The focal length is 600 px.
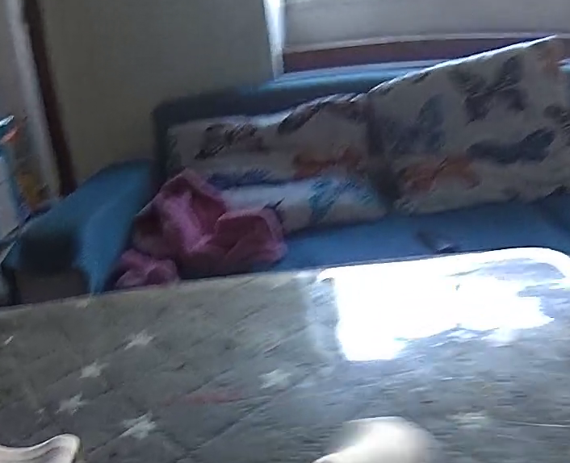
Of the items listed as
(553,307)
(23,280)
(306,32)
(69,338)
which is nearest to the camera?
(553,307)

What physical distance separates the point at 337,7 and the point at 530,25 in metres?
0.830

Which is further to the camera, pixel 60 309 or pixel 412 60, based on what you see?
pixel 412 60

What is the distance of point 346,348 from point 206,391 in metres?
0.105

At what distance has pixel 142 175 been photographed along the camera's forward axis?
5.756 ft

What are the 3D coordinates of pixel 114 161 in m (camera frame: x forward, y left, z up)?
(2.064, 0.602, 0.263)

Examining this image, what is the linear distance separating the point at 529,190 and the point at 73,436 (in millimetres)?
1556

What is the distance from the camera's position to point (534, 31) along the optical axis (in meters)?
2.388

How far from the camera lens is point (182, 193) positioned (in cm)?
162.1

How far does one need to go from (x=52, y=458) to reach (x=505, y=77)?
1672 millimetres

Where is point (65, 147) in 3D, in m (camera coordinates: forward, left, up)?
(2.085, 0.797, 0.333)

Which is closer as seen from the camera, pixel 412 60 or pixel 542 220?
pixel 542 220

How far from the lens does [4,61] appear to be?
388.5cm

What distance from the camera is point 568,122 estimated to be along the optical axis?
66.08 inches

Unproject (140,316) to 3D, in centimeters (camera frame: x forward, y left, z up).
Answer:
(53.4, 13.3, -7.4)

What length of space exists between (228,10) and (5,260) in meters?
1.077

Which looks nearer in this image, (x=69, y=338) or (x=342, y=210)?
(x=69, y=338)

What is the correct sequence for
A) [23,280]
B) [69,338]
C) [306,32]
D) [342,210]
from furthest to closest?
[306,32]
[342,210]
[23,280]
[69,338]

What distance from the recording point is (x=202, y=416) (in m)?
0.373

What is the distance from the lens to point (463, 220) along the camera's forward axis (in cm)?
154.0

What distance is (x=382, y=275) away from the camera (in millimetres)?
522

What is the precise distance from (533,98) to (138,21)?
1283 millimetres

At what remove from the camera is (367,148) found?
1.766 m
